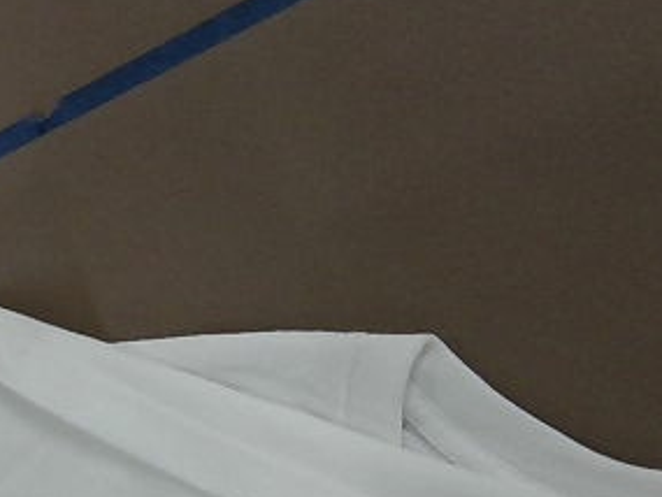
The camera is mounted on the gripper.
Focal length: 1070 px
If I'm looking through this camera, how far away is the point at 351,300? In centimetres, please. Format: JSON

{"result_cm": 37.4}

What is the depth value of the point at 231,300? In centimetres, please. Format: JSON

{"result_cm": 38.5}

Based on this photo, what's the distance between the point at 549,8 and the point at 481,400? In centimetres, please. Format: JSON

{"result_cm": 12.9}

Give an estimate of the distance between the point at 91,293 and the point at 231,300. In centimetres, please. Format: JSON

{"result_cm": 5.6}

Say the depth of the point at 481,400. In centimetres, please. Format: JSON

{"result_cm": 36.0}

